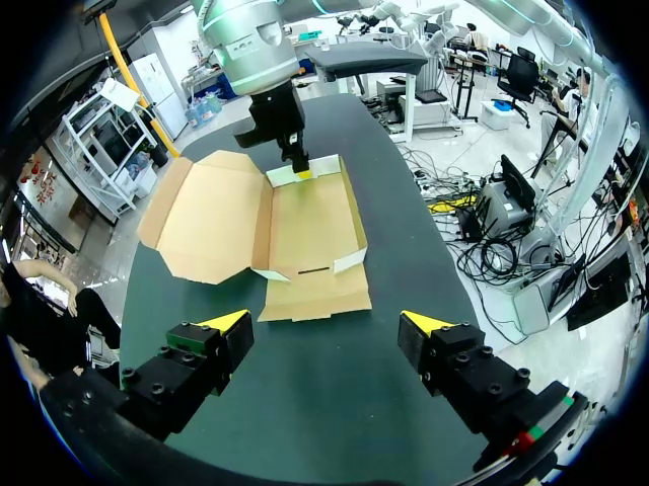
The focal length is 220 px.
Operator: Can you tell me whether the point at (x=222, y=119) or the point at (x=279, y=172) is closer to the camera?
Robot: It's the point at (x=279, y=172).
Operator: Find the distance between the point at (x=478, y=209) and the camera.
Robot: Its depth is about 37.7 in.
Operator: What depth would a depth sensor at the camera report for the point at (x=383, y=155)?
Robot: I'd estimate 15.7 in.
